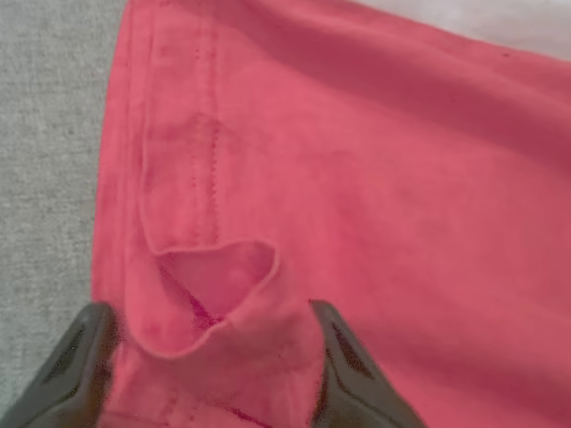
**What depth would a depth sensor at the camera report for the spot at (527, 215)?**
Roughly 137 mm.

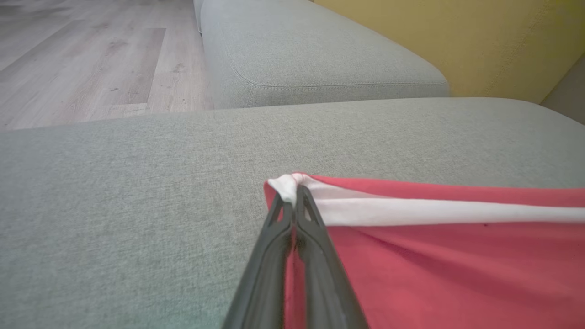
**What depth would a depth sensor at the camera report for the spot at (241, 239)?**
Roughly 125 mm.

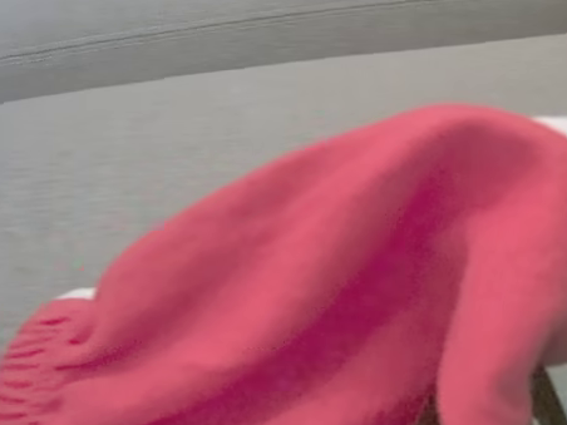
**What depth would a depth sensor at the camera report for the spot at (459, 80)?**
Roughly 309 mm.

